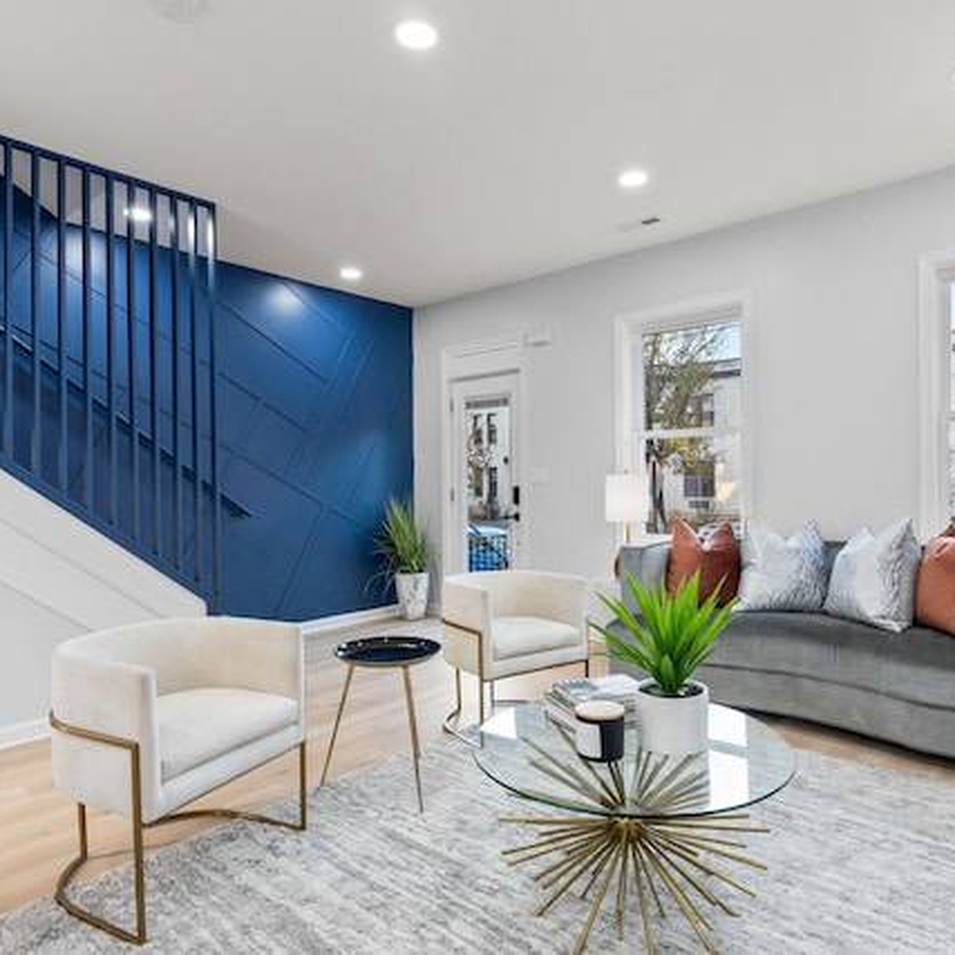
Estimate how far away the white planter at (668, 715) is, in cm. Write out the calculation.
Edge pixels: (688, 681), (688, 757)
Actual size ~ 20.0 cm
Size in the image = 757 - 681 = 76 px
Focal length ~ 720 px
Distance from the camera = focal length * actual size / size in the image = 720 * 20.0 / 76 = 189.5 cm
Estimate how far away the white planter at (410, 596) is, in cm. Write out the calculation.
Edge pixels: (412, 572), (412, 621)
Actual size ~ 39.4 cm
Size in the image = 621 - 572 = 49 px
Distance from the camera = focal length * actual size / size in the image = 720 * 39.4 / 49 = 578.9 cm
